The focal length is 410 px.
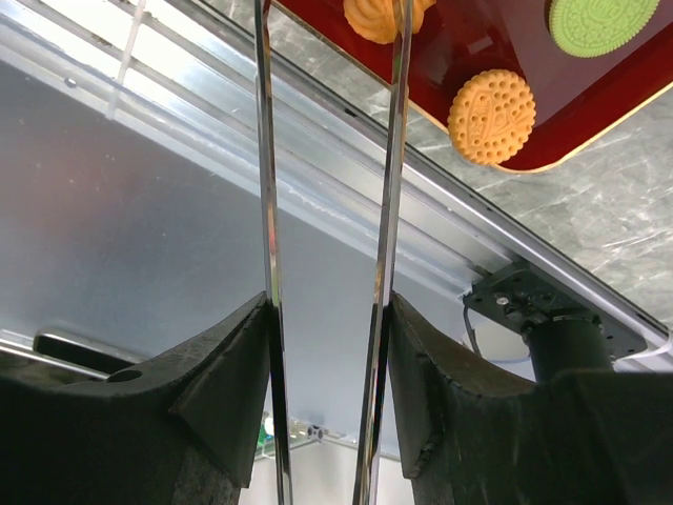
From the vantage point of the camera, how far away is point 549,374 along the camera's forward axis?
0.342 m

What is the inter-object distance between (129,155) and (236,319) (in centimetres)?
21.8

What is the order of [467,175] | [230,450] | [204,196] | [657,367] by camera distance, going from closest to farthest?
[230,450] → [467,175] → [204,196] → [657,367]

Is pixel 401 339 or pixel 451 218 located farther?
pixel 451 218

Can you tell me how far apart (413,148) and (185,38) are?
0.145 m

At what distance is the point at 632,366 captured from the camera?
1.481 feet

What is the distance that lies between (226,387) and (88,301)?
0.421m

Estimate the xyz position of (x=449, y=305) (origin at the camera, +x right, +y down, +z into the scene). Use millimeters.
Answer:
(99, 52, 392)

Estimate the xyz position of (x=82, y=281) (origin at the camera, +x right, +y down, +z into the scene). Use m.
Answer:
(-0.259, 0.031, 0.404)

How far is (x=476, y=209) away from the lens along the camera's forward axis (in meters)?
0.297

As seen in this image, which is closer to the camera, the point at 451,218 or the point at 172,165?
the point at 172,165

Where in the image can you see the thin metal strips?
[269, 211]

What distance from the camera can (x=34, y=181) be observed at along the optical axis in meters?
0.304

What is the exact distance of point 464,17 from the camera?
19.7 cm

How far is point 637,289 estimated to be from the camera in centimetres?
35.3

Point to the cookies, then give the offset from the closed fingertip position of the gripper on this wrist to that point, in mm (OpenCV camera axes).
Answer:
(492, 115), offset (83, -89, 65)

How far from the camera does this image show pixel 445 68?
217 mm

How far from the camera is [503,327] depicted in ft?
1.371

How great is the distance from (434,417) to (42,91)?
0.292m
